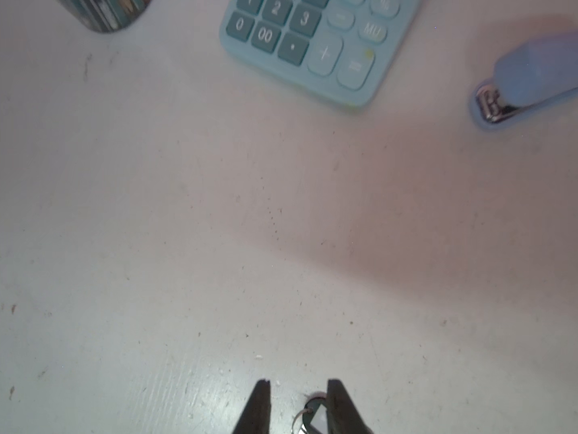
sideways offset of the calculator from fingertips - right: 1.7 cm
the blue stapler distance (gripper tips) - 18.3 cm
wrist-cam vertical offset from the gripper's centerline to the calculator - up: 11.5 cm
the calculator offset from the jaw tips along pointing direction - 14.0 cm
